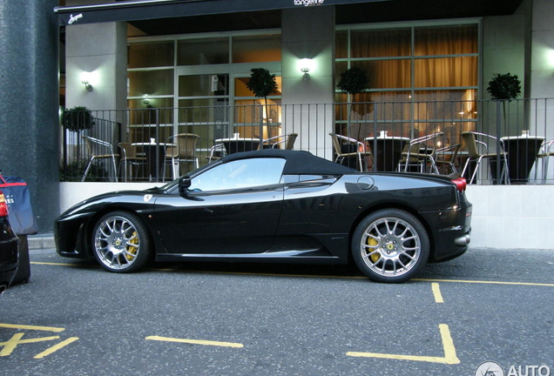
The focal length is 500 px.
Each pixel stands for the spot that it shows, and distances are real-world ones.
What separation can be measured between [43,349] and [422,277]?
374cm

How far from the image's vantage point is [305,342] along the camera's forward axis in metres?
3.29

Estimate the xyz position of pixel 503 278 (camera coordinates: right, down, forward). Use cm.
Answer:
(242, 97, 534)

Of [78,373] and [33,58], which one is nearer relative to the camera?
[78,373]

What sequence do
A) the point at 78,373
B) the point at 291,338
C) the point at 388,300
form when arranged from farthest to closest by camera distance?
the point at 388,300, the point at 291,338, the point at 78,373

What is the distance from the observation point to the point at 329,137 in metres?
11.6

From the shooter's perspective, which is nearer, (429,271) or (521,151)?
(429,271)

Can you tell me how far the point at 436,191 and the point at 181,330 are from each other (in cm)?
282

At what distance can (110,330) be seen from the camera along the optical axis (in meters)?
3.56

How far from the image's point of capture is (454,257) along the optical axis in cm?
499

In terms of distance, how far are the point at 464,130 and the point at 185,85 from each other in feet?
25.5

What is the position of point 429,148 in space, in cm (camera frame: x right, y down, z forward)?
(320, -83, 1042)

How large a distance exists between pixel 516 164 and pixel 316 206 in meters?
4.42

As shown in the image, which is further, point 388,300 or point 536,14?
point 536,14

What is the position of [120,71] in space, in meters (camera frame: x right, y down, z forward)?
(-4.06, -3.02, 12.95)

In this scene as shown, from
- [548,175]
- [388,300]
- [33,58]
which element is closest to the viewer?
[388,300]

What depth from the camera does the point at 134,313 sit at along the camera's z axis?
156 inches

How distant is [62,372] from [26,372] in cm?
20

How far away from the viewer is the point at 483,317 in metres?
3.86

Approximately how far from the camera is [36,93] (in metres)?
7.89

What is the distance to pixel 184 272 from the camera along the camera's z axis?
5609 millimetres

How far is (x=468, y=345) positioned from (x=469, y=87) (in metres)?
11.2

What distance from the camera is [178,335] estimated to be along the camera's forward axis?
11.3 ft
